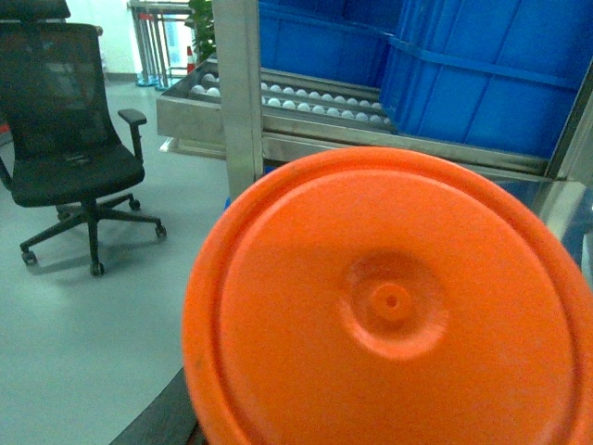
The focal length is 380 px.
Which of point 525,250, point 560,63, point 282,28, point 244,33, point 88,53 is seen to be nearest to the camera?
point 525,250

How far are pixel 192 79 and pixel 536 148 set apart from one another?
787 millimetres

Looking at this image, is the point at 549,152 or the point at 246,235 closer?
the point at 246,235

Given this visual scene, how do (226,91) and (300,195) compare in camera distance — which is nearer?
(300,195)

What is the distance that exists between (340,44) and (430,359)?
1183mm

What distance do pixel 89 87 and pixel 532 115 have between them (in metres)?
1.812

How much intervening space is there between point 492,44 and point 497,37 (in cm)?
1.3

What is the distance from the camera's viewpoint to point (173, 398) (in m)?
0.074

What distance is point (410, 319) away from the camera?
7.0cm

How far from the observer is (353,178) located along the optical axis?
7.3 cm

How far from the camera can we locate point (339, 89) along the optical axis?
1.091 m

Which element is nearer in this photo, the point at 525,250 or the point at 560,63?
the point at 525,250

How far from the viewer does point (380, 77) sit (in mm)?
1150

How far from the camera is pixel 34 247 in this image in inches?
72.83

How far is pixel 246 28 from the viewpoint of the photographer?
565mm

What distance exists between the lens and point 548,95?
28.03 inches

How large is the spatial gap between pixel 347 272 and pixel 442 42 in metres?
0.742

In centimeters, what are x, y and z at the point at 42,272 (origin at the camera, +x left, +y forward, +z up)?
(119.3, 169.1, -19.1)

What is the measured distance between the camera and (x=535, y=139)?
2.499 ft

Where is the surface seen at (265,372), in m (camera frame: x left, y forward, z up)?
(0.007, 0.067, -0.026)

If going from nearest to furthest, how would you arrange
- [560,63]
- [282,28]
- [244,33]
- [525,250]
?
[525,250], [244,33], [560,63], [282,28]

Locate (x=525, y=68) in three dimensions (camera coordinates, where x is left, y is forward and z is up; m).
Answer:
(-0.415, 0.693, 0.305)

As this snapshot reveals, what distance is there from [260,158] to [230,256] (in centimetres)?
62.6
